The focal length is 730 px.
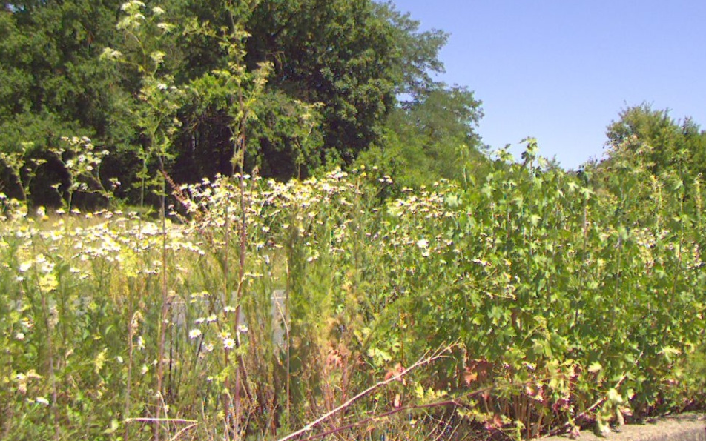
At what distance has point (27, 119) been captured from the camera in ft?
128

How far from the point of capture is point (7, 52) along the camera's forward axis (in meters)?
42.6

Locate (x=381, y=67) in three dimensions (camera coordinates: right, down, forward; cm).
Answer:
(195, -1086, 5436)

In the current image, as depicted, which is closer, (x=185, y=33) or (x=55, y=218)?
(x=185, y=33)

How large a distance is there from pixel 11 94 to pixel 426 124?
3187 centimetres

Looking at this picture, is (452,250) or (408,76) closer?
(452,250)

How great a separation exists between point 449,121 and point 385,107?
608 cm

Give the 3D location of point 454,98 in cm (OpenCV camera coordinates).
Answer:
(845, -998, 6344)

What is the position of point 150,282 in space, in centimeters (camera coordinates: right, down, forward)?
(-71, 21, 249)

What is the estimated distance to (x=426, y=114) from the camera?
58.5 meters

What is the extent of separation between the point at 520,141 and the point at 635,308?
938 mm

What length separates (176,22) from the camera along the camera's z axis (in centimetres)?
203

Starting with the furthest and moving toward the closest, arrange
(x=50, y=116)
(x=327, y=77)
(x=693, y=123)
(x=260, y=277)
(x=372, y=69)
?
(x=372, y=69) > (x=327, y=77) > (x=693, y=123) > (x=50, y=116) > (x=260, y=277)

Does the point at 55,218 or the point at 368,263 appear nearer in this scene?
the point at 55,218

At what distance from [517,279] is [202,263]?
111 centimetres

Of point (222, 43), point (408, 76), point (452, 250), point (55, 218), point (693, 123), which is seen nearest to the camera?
point (222, 43)

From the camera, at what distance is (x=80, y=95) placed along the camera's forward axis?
46.8m

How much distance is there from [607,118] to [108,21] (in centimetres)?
5227

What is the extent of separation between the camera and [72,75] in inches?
1552

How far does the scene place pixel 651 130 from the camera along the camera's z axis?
46260mm

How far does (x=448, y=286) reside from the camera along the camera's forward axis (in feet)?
7.57

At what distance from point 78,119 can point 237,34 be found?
4908 cm

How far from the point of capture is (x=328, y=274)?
3.21 m
